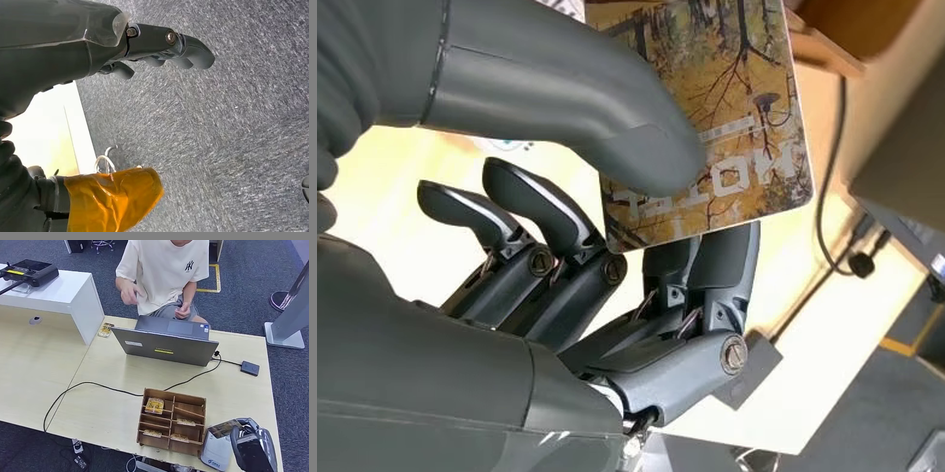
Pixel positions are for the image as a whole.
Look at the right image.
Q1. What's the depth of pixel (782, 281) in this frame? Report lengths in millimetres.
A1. 467

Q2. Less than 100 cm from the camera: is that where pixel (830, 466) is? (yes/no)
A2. No.

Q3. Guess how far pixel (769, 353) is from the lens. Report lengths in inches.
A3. 18.8

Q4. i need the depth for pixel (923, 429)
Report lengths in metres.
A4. 2.963

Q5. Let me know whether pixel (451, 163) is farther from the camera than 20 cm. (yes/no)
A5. Yes.

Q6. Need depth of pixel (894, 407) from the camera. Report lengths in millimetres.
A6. 2681

